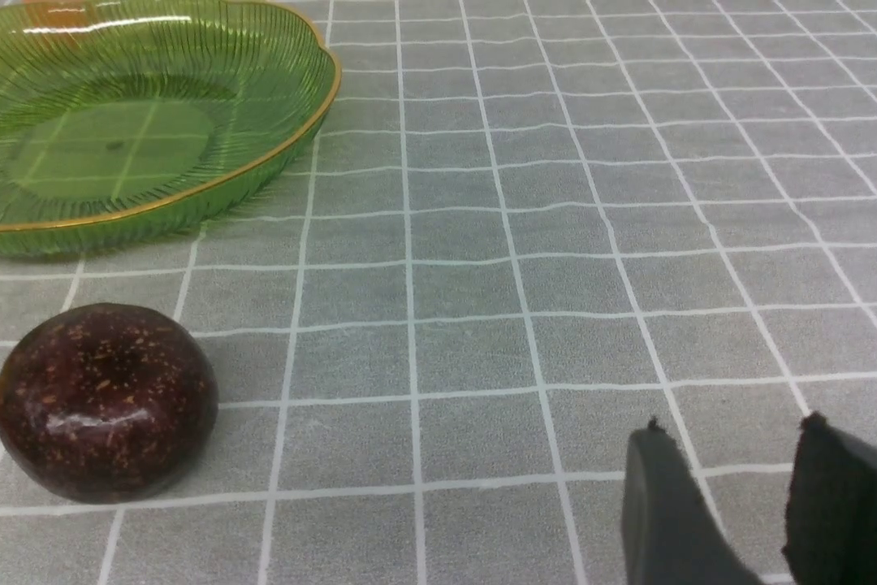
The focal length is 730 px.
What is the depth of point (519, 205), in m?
0.379
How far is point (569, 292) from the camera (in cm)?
33.2
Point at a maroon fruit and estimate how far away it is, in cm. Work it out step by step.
Pixel: (103, 402)
Opposite edges: (48, 319), (162, 483)
Span in pixels = √((162 - 48)² + (483 - 319)²) = 200 px
True span ≈ 6.5 cm
Depth = focal length · true span / span in pixels = 730 · 6.5 / 200 = 23.7 cm
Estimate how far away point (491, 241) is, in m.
0.357
